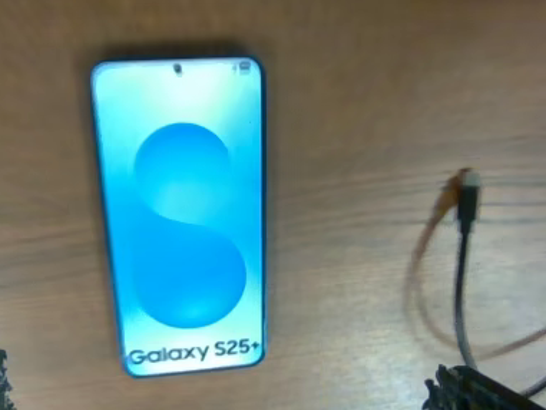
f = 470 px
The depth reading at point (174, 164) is 20.5 cm.
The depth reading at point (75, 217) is 20.9 cm.
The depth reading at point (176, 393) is 25.0 cm.
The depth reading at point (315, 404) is 27.5 cm.
